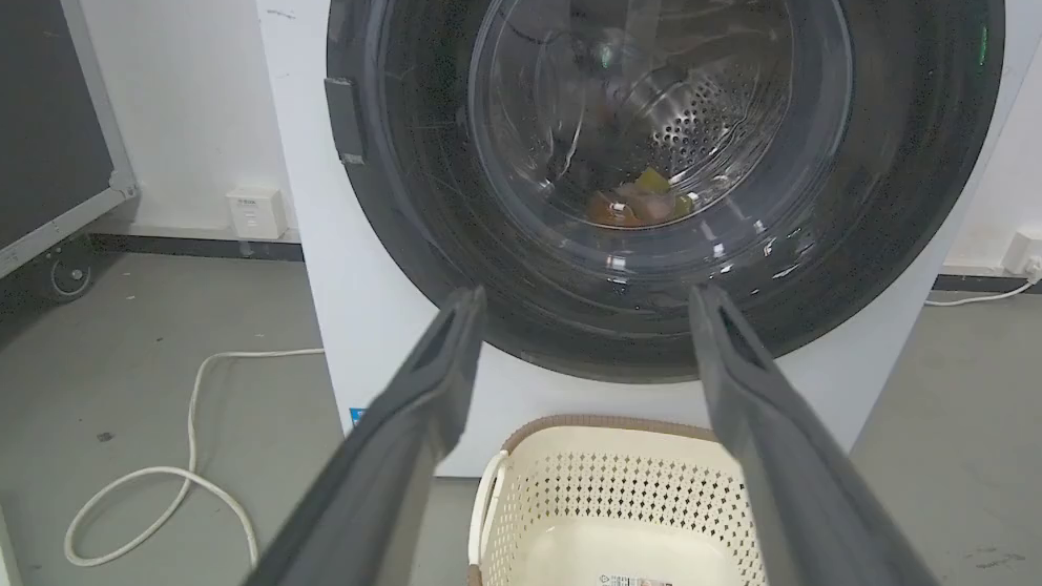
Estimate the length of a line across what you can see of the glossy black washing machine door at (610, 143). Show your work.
Physical size ≈ 49.4 cm
Edge pixels: (334, 143), (981, 143)
Apparent size = 981 − 334 = 647 px
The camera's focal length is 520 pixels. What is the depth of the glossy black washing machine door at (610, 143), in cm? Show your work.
Distance from the camera = focal length × physical size ÷ apparent size = 520 × 49.4 ÷ 647 = 39.7 cm
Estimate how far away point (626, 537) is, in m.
0.61
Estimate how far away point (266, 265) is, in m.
1.08
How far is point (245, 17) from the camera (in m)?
0.85
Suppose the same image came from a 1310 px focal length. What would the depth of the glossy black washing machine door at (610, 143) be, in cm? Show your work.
Distance from the camera = focal length × physical size ÷ apparent size = 1310 × 49.4 ÷ 647 = 100.0 cm
